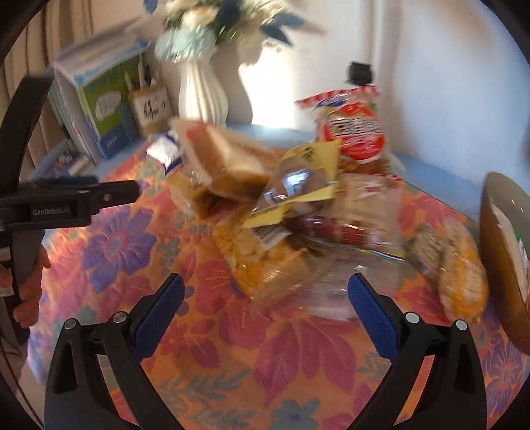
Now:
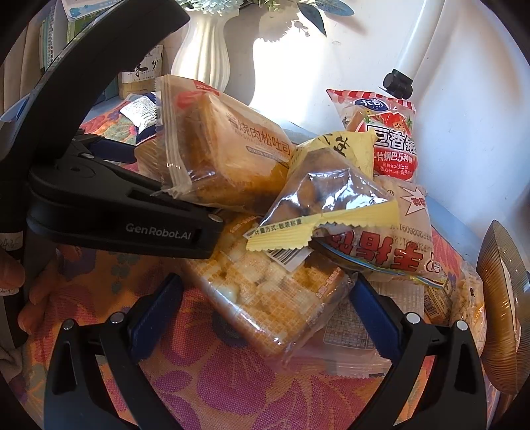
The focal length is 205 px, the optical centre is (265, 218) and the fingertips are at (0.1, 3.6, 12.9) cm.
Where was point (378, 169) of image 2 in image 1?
[347, 154]
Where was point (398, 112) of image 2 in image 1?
[358, 101]
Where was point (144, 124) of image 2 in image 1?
[169, 159]
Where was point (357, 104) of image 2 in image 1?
[319, 106]
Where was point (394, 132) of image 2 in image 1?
[353, 120]
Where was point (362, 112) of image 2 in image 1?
[324, 112]
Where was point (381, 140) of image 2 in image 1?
[344, 130]
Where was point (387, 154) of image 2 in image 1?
[351, 140]
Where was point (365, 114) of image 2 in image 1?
[326, 113]
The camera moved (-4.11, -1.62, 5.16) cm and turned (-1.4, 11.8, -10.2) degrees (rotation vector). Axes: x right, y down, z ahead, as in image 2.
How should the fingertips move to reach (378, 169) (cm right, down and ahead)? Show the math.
Match in image 1: (347, 154)
Lens distortion: too large to triangulate
Depth ≈ 14.9 cm
Right of the camera ≈ 9.4 cm
Down from the camera ≈ -4.1 cm
From the fingertips = (right, down, depth) - fingertips = (9.4, -4.1, 14.9) - (0.1, 3.6, 12.9) = (9.3, -7.7, 2.0) cm
If I closed now, would that point be between the fingertips? no
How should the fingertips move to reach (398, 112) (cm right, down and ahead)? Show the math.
Match in image 1: (358, 101)
Lens distortion: too large to triangulate
Depth ≈ 14.2 cm
Right of the camera ≈ 12.5 cm
Down from the camera ≈ -9.9 cm
From the fingertips = (right, down, depth) - fingertips = (12.5, -9.9, 14.2) - (0.1, 3.6, 12.9) = (12.4, -13.5, 1.3) cm
If I closed now, would that point be between the fingertips? no
